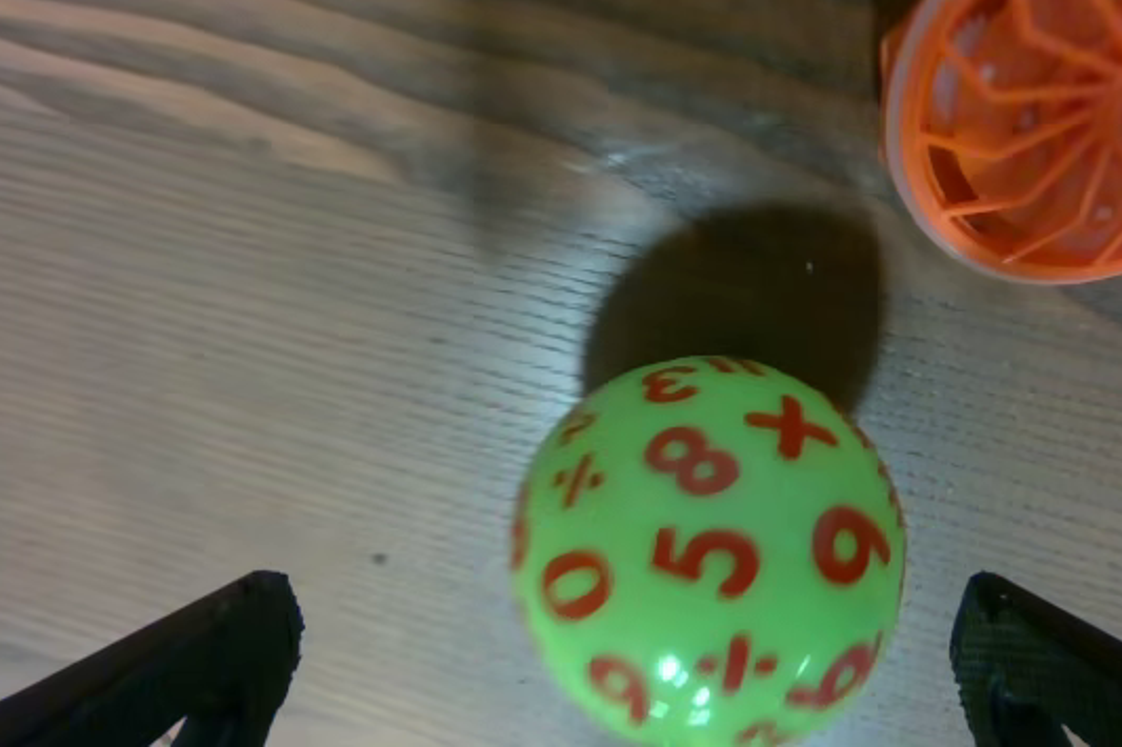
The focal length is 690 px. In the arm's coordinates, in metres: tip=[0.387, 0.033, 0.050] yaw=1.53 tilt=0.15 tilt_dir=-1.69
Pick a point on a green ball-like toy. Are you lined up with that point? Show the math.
Green ball-like toy: at (708, 564)
Going straight down, the gripper lands at: (605, 610)
Offset right in the image ≈ 0.014 m
Offset up in the image ≈ 0.011 m
Image right, in the arm's axes = (cos(yaw), sin(yaw)) = (cos(1.53), sin(1.53)) = (0.041, 0.999)
Image up, in the arm's axes = (-sin(yaw), cos(yaw)) = (-0.999, 0.041)
Move = offset right × image right + offset up × image up = 0.014 × (0.041, 0.999) + 0.011 × (-0.999, 0.041) = (-0.010, 0.014) m
Goal = tip + move = (0.387, 0.033) + (-0.010, 0.014) = (0.377, 0.047) m
Distance to move = √((-0.010)² + 0.014²) = 0.017 m
Lined up (within 0.02 m)? 0.017 < 0.02, so yes
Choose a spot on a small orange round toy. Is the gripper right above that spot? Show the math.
Small orange round toy: at (1083, 102)
Going straight down, the gripper lands at: (605, 610)
Offset right in the image ≈ 0.056 m
Offset up in the image ≈ 0.065 m
Image right, in the arm's axes = (cos(yaw), sin(yaw)) = (cos(1.53), sin(1.53)) = (0.041, 0.999)
Image up, in the arm's axes = (-sin(yaw), cos(yaw)) = (-0.999, 0.041)
Move = offset right × image right + offset up × image up = 0.056 × (0.041, 0.999) + 0.065 × (-0.999, 0.041) = (-0.063, 0.059) m
Goal = tip + move = (0.387, 0.033) + (-0.063, 0.059) = (0.324, 0.092) m
Distance to move = √((-0.063)² + 0.059²) = 0.086 m
Lined up (within 0.02 m)? 0.086 ≥ 0.02, so no
